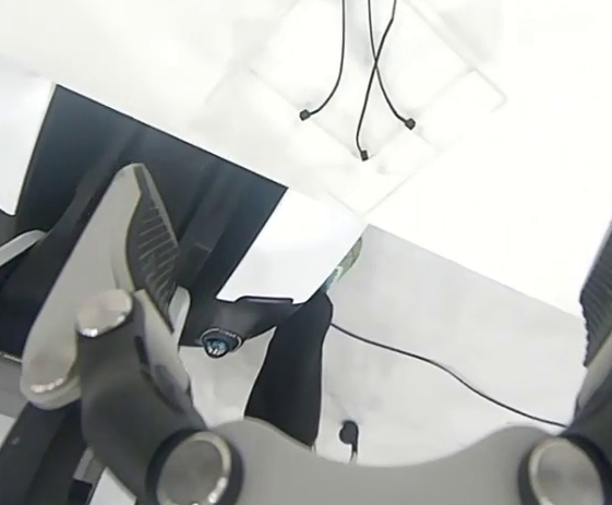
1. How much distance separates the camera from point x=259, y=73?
23.9 centimetres.
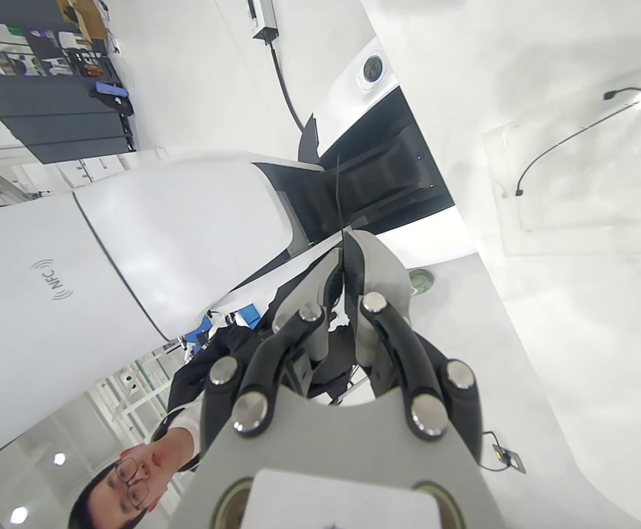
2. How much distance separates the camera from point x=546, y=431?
98.6 centimetres.
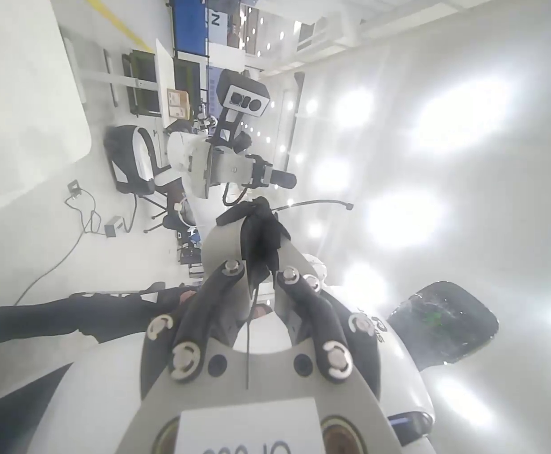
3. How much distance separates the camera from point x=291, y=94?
586.1 centimetres.
